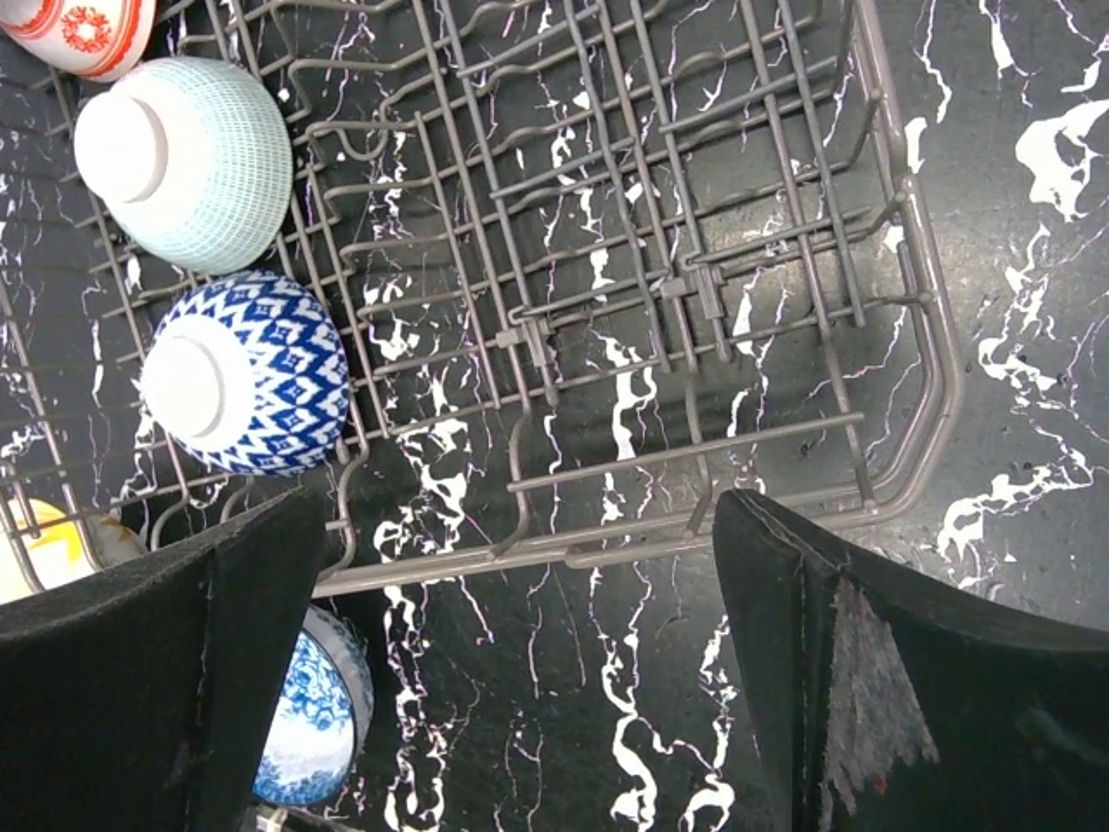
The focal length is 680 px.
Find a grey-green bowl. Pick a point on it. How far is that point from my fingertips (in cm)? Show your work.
Where the fingertips would meet: at (518, 499), depth ≈ 14.9 cm
Grey-green bowl: at (191, 156), depth ≈ 32.2 cm
Ahead = object depth - fingertip depth = 32.2 - 14.9 = 17.3 cm
Right of the fingertips ≈ -16.5 cm
Down from the fingertips ≈ -14.3 cm
Total distance = sqrt(ahead^2 + right^2 + down^2) = sqrt(17.3^2 + (-16.5)^2 + (-14.3)^2) = 27.9 cm
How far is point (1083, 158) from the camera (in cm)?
25.4
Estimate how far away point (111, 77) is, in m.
0.378
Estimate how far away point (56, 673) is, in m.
0.066
